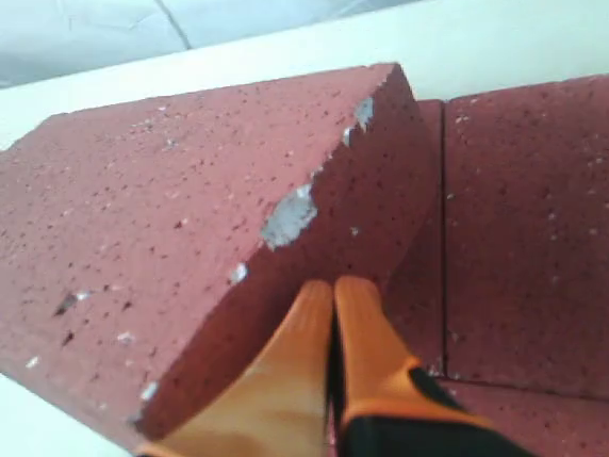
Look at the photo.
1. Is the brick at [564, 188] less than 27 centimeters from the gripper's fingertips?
Yes.
